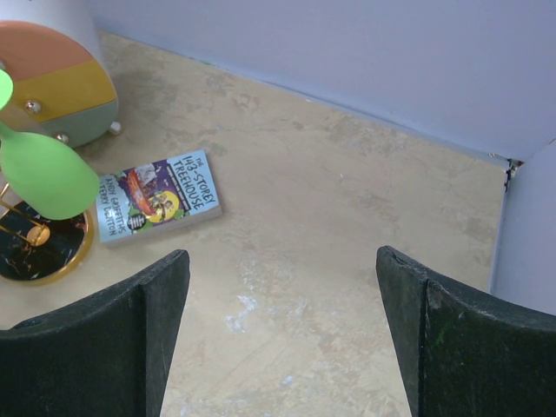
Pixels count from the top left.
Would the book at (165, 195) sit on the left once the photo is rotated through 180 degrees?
no
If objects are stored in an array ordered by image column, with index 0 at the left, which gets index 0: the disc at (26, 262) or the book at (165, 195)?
the disc
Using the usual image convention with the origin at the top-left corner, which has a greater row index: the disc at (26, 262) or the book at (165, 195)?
the disc
